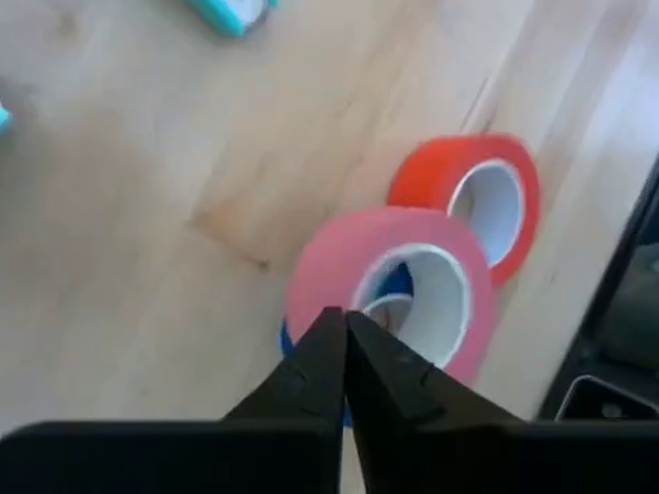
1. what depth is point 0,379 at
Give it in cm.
12.0
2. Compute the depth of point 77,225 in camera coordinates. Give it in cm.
12.3
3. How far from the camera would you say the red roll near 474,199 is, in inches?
7.8
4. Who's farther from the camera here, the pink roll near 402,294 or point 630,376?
point 630,376
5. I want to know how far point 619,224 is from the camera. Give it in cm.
27.4
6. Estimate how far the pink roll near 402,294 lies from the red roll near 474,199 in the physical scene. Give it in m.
0.070
